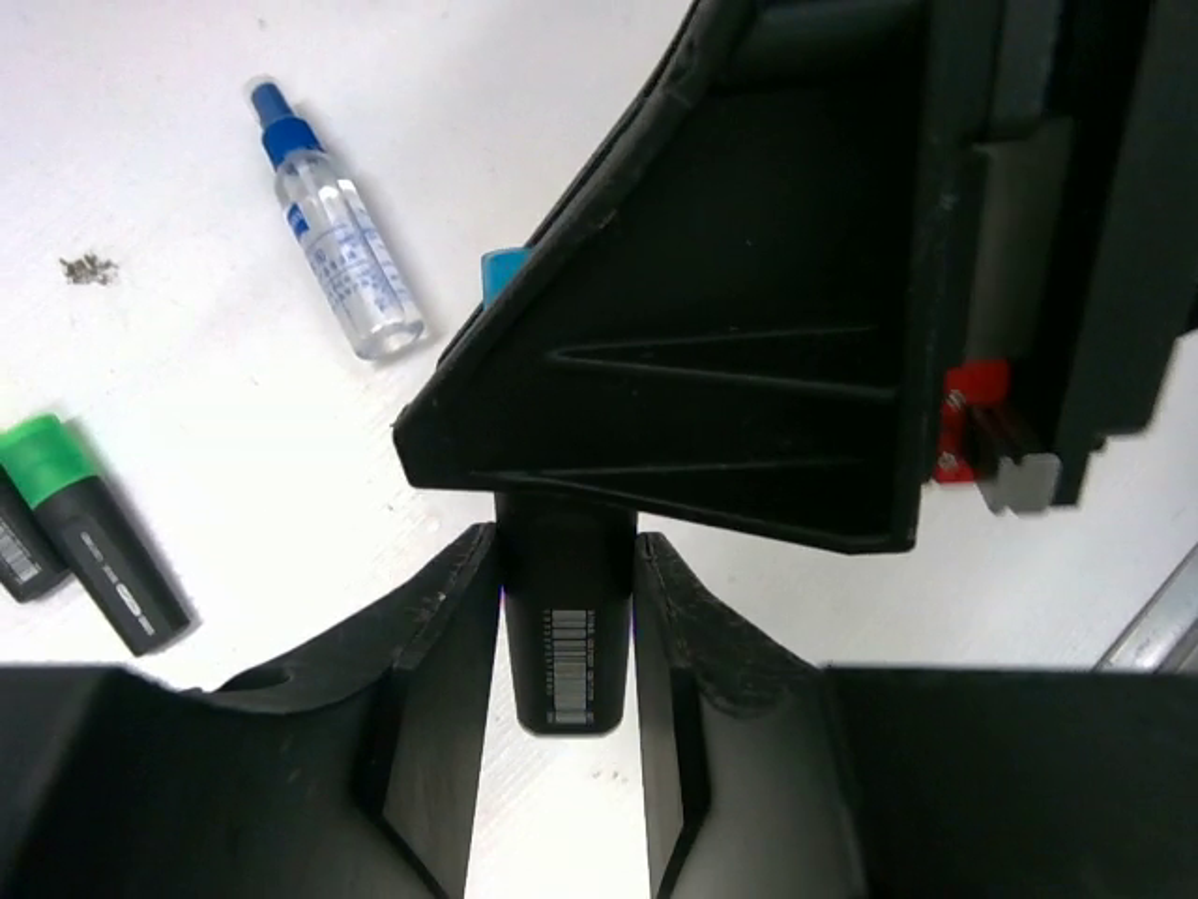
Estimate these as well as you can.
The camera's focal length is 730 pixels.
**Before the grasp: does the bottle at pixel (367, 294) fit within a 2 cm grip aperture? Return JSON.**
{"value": false}

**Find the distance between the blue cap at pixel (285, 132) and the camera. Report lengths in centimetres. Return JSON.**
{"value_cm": 30.8}

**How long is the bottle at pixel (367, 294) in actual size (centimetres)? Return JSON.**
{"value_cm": 13.1}

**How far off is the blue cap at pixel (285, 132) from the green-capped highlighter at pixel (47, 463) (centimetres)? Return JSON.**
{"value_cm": 16.7}

